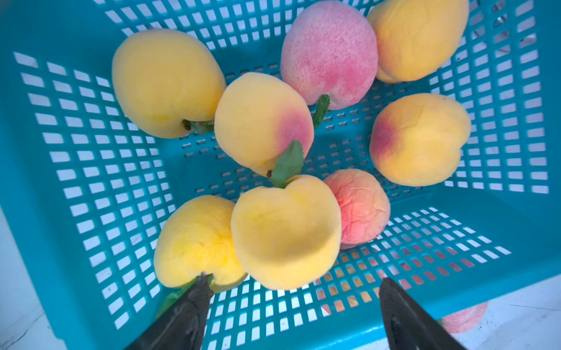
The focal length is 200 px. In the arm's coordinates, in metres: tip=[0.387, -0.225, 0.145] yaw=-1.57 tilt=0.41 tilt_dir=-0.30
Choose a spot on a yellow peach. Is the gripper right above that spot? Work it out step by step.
Yellow peach: pixel (284, 233)
Spot straight below the gripper: (284, 267)
Error right in the picture ≈ 0.001 m
Error up in the picture ≈ 0.019 m
Picture right, in the arm's axes = (cos(yaw), sin(yaw)) = (cos(-1.57), sin(-1.57)) = (0.001, -1.000)
Picture up, in the arm's axes = (-sin(yaw), cos(yaw)) = (1.000, 0.001)
Move = error right × picture right + error up × picture up = 0.001 × (0.001, -1.000) + 0.019 × (1.000, 0.001) = (0.019, -0.001) m
New position = tip + move = (0.387, -0.225) + (0.019, -0.001) = (0.406, -0.226) m
Distance to move = √(0.019² + (-0.001)²) = 0.019 m
Lined up (within 0.02 m)? 0.019 < 0.02, so yes
